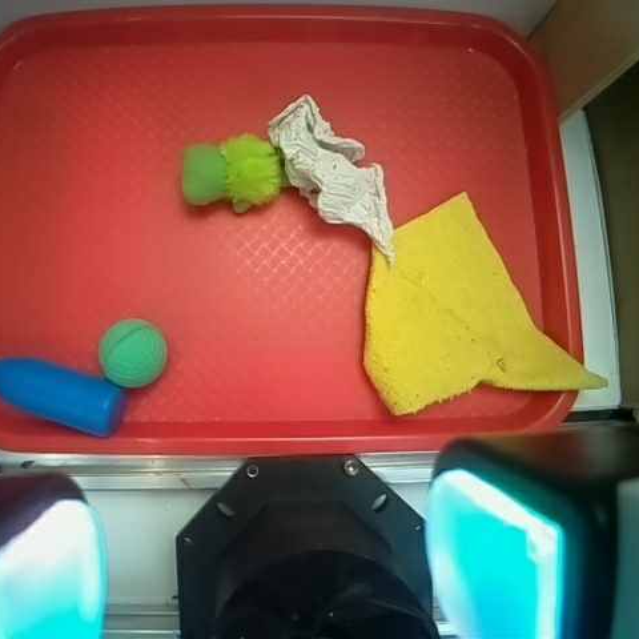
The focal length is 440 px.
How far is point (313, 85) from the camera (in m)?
0.305
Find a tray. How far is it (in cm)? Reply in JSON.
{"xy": [264, 434], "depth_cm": 27.3}
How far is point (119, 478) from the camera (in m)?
0.276
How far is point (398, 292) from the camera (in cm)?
28.6
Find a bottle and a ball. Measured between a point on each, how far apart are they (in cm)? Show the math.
Bottle: at (41, 389), depth ~ 24.8 cm
Ball: at (135, 354), depth ~ 24.9 cm
Difference in the image plane ~ 5.8 cm
Depth difference = 24.9 - 24.8 = 0.1 cm
Total distance = sqrt(difference in the image plane**2 + depth difference**2) = sqrt(5.8**2 + 0.1**2) = 5.8 cm
